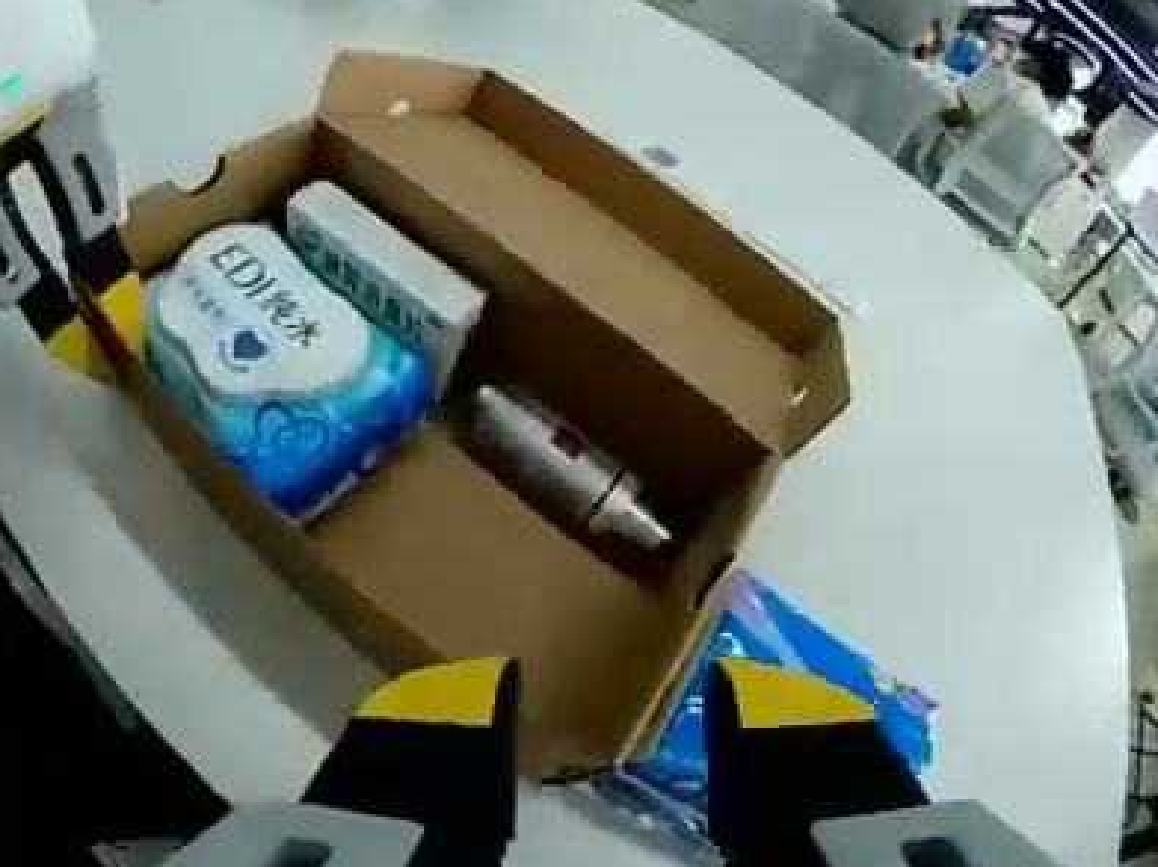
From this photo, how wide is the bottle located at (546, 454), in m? 0.035 m.
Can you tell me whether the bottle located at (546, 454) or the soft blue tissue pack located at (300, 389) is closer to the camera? The soft blue tissue pack.
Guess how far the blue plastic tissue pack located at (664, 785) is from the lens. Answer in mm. 198 mm.
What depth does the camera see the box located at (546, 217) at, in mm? 365 mm.
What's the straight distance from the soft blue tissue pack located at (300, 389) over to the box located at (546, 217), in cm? 19.1 cm.
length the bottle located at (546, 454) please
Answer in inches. 4.5 in.
